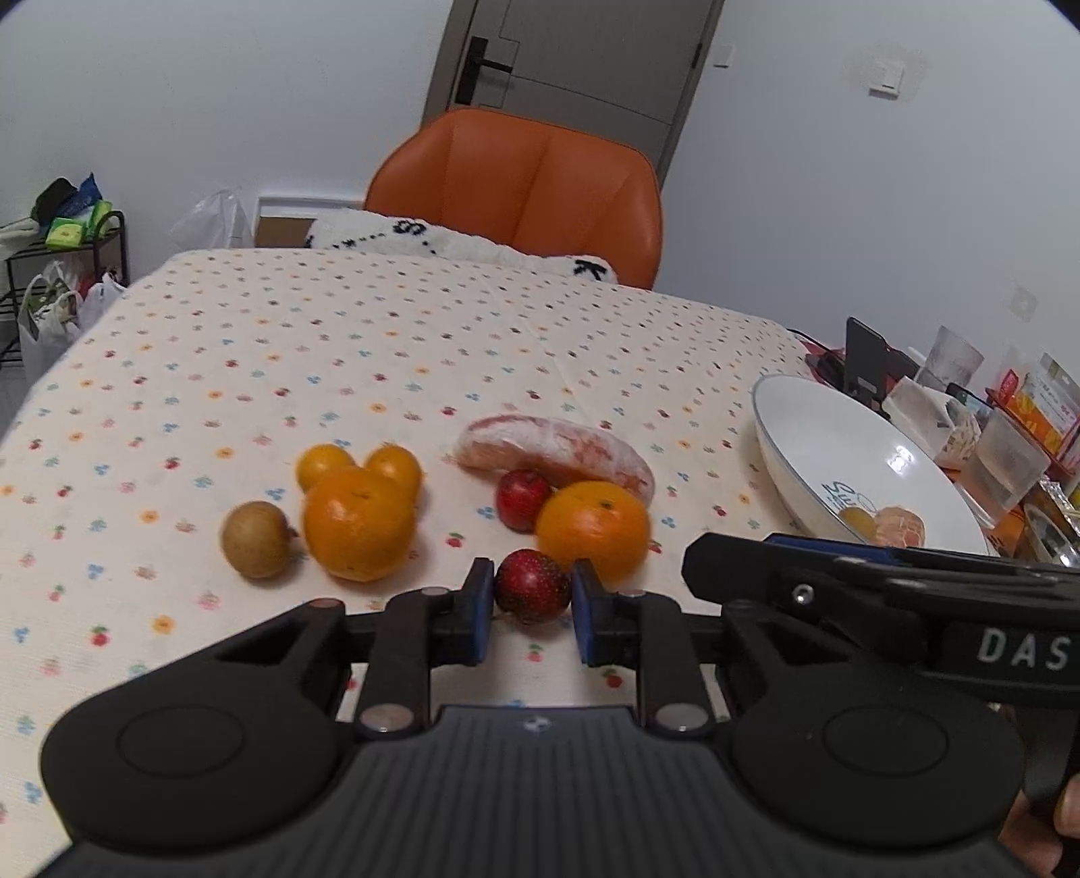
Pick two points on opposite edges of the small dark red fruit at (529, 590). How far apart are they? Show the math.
Real size ≈ 2.0 cm
Opposite edges: (514, 615), (550, 558)
Size in the image = √((550 − 514)² + (615 − 558)²) = 67 px
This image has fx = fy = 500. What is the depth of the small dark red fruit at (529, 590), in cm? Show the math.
Depth = focal length × real size / size in the image = 500 × 2.0 / 67 = 14.9 cm
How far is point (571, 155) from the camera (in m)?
0.723
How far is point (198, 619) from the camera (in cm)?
13.2
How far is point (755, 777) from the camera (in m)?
0.045
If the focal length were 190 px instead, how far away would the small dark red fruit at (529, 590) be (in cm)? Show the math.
Depth = focal length × real size / size in the image = 190 × 2.0 / 67 = 5.7 cm
